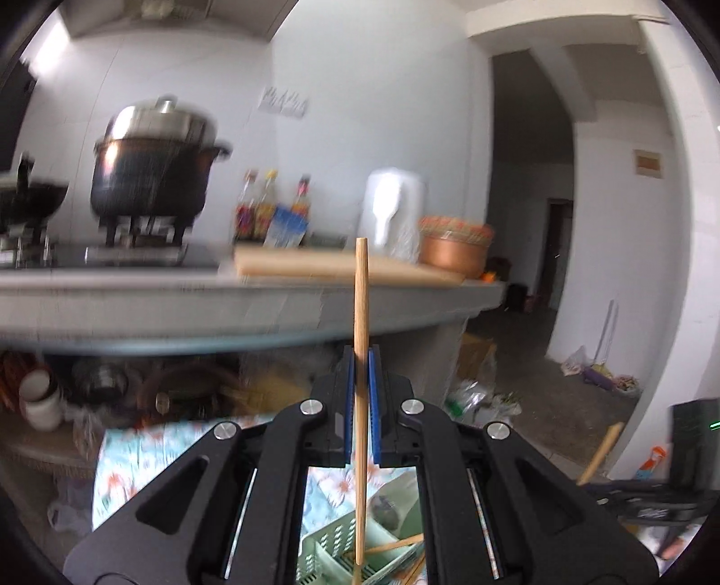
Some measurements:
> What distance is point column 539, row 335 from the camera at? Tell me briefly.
About 294.6 cm.
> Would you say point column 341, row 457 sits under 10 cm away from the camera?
yes
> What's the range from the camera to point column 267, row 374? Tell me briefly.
It's about 64.2 cm away.
